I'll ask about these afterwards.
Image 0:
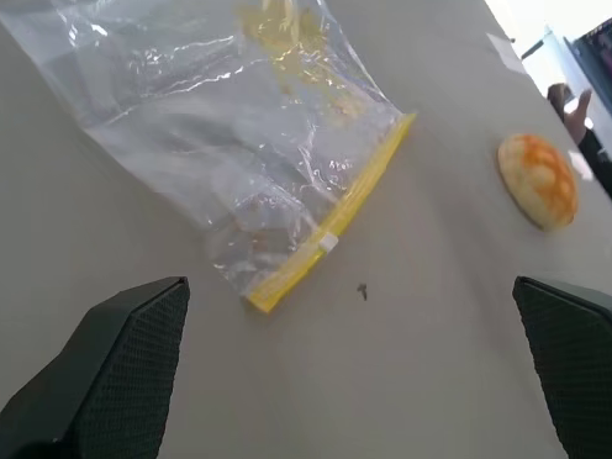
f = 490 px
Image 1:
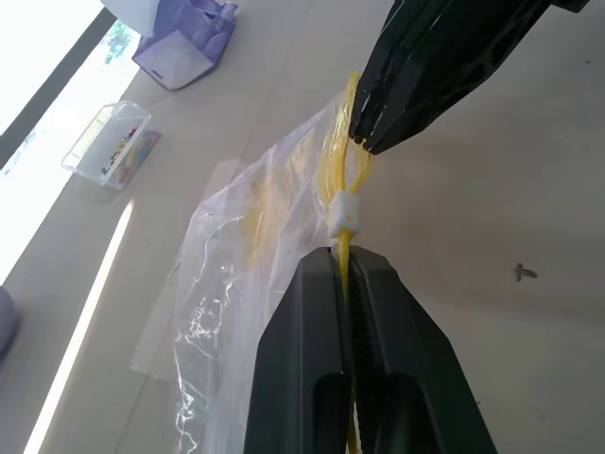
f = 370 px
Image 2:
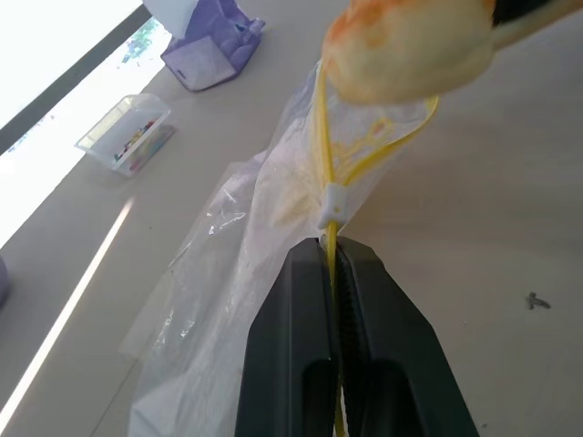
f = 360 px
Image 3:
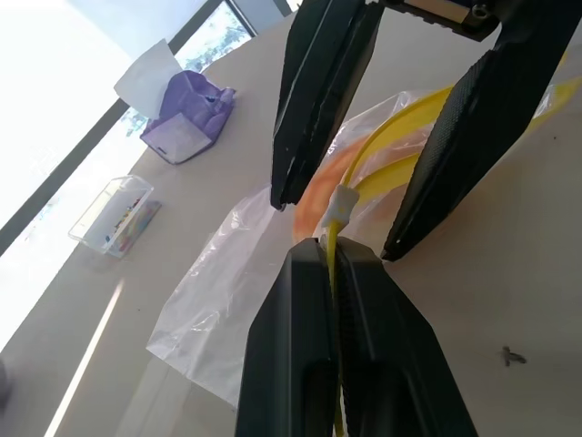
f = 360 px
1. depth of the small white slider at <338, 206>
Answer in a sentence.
Measured from the camera, the small white slider at <338, 206> is 9.7 cm away.
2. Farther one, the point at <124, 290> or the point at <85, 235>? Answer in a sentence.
Of the point at <124, 290> and the point at <85, 235>, the camera is farther from the point at <85, 235>.
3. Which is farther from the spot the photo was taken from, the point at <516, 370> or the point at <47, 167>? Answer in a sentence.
Of the point at <516, 370> and the point at <47, 167>, the more distant from the viewpoint is the point at <47, 167>.
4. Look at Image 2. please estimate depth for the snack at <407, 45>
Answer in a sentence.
The snack at <407, 45> lies at roughly 9.4 cm from the camera.
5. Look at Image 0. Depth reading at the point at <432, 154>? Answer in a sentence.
The depth of the point at <432, 154> is 36.1 cm.
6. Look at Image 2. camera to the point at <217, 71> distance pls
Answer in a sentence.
From the lens, the point at <217, 71> is about 45.1 cm away.
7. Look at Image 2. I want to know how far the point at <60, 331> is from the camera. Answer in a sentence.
The distance between the lens and the point at <60, 331> is 30.3 cm.
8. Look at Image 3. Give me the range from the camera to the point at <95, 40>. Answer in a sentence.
Relative to the camera, the point at <95, 40> sits at a depth of 79.1 cm.
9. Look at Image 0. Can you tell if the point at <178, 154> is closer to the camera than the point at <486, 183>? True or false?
True
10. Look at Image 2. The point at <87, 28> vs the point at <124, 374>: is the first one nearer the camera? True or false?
False
